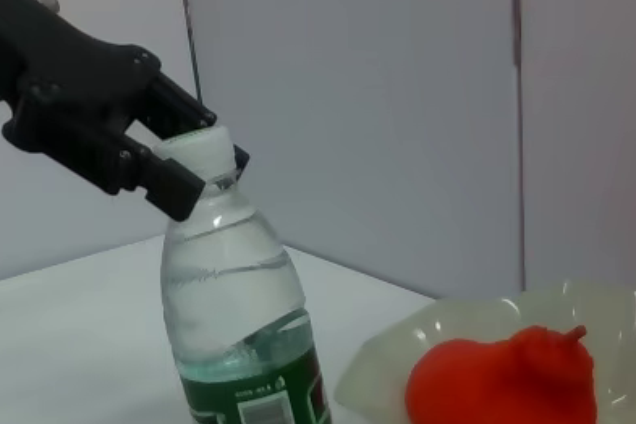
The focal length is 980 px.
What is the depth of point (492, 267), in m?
0.63
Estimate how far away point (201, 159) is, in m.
0.41
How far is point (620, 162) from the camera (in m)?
0.52
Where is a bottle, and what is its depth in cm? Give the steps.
Position in the image: (238, 322)
Edge pixels: (178, 367), (311, 331)
Apparent size = √((311 − 178)² + (367 − 331)²) = 138 px
Actual size ≈ 6.0 cm
Depth = focal length × actual size / apparent size = 980 × 6.0 / 138 = 42.6 cm
